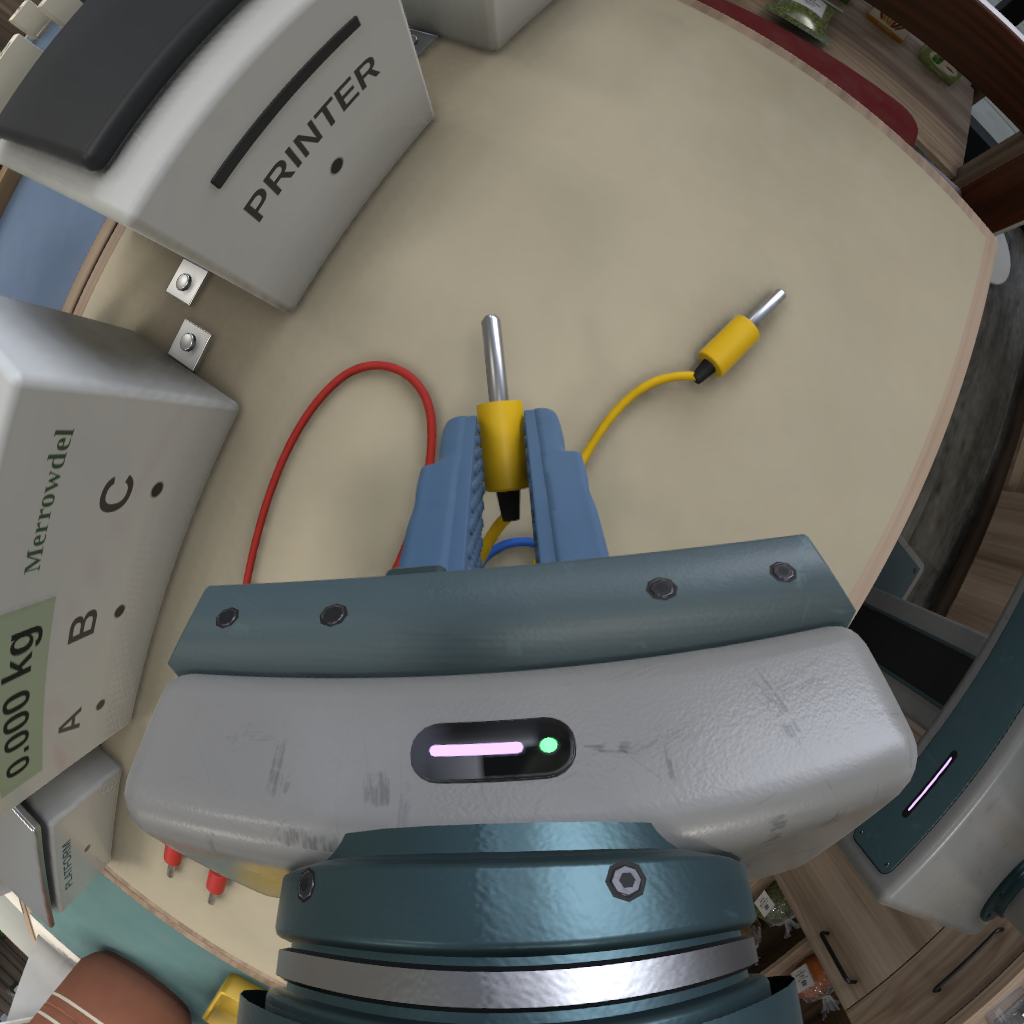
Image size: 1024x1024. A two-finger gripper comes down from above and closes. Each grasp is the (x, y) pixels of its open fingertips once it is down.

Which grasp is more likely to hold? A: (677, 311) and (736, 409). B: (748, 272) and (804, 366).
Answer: A

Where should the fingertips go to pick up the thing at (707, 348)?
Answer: [[683, 346], [719, 393]]

